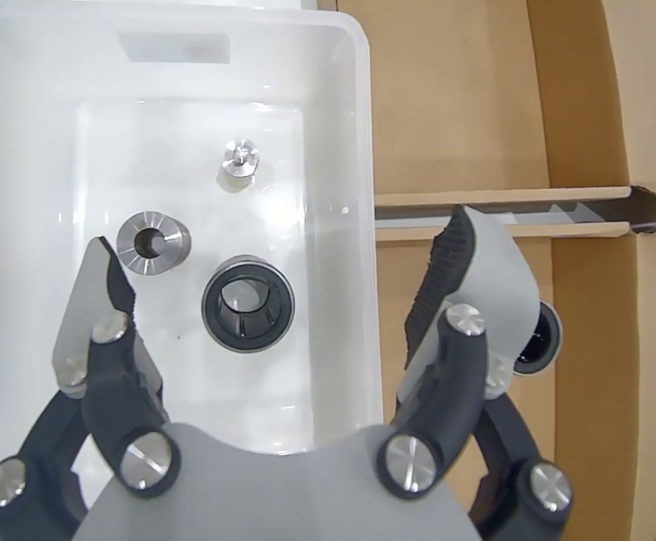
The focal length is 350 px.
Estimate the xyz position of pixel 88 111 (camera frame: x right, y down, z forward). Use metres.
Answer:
(-0.173, -0.113, 0.223)

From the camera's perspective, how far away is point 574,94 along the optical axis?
28.0cm

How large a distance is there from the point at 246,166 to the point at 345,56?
0.088 m

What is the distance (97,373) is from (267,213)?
198mm

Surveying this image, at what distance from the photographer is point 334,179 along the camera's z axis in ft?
0.717

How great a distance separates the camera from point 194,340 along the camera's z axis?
0.257m

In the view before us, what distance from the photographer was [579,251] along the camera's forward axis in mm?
301

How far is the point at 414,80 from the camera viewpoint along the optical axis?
0.279m

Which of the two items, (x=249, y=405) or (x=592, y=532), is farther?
(x=592, y=532)

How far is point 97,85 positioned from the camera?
0.694ft

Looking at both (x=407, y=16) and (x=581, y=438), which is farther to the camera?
(x=581, y=438)

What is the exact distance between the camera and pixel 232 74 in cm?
21.2

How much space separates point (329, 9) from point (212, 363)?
0.261 meters

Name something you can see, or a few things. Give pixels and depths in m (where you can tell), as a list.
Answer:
- black sleeve [246,303]
- collar [153,240]: 0.207 m
- bin [169,12]: 0.151 m
- stud [238,155]: 0.207 m

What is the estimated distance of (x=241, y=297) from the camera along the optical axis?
0.210 m

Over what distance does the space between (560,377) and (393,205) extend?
0.238m

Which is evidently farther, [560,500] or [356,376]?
[356,376]

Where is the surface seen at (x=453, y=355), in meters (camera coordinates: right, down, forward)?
(0.027, 0.018, 0.081)
